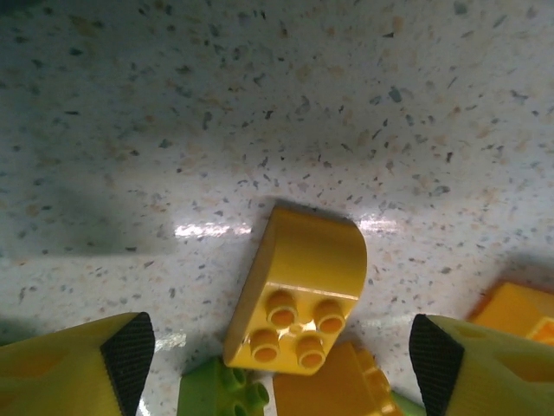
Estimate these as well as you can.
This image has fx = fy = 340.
Operator: Where along the depth axis is the green brick at pixel (216, 389), counting from the camera? A rough figure will do.
Robot: Approx. 12 cm.
Operator: Before I do anything, I need to know how wide the yellow studded plastic brick at pixel (303, 288) is. A rough figure will do.
Robot: Approx. 4 cm.
Operator: The length of the yellow studded plastic brick at pixel (303, 288) is what? A rough figure will do.
Robot: Approx. 6 cm.
Operator: What's the distance from my viewpoint to the yellow studded plastic brick at pixel (303, 288)? A rough figure will do.
Robot: Approx. 10 cm.
